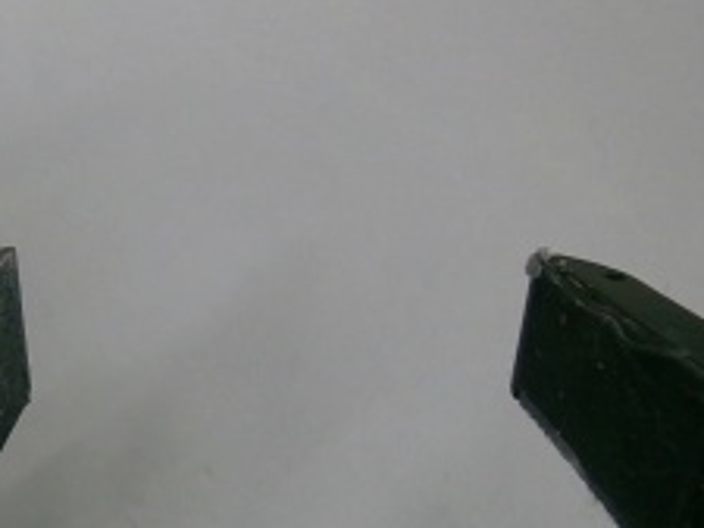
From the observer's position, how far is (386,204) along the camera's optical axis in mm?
200

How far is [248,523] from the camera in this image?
13.8 centimetres

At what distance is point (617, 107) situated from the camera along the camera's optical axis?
26.2cm

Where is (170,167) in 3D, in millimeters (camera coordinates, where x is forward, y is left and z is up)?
(180, 49, 26)

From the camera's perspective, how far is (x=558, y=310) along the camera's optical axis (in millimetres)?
101

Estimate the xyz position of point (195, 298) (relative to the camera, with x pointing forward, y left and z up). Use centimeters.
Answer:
(16.1, 3.8, -0.8)

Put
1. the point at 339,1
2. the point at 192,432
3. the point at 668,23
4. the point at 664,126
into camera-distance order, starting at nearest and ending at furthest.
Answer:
the point at 192,432
the point at 339,1
the point at 664,126
the point at 668,23

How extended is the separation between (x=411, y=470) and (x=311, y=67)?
0.129 meters

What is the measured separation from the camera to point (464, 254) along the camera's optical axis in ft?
0.657

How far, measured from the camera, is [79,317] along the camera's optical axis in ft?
0.485

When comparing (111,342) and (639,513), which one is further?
(111,342)

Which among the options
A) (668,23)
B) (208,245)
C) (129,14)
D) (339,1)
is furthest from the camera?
(668,23)

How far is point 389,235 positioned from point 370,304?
0.024 meters

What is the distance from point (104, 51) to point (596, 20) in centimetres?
19.0

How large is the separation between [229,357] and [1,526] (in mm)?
61

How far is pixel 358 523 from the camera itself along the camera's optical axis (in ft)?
0.481

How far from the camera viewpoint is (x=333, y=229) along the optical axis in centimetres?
18.8

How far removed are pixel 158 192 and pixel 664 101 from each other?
0.194 metres

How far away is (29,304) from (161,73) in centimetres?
8.5

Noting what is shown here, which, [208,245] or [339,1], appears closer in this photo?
[208,245]

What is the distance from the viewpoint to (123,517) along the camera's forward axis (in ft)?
0.422

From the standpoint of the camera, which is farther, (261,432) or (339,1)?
(339,1)

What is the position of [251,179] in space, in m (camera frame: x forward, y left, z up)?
(0.187, 0.028, 0.023)
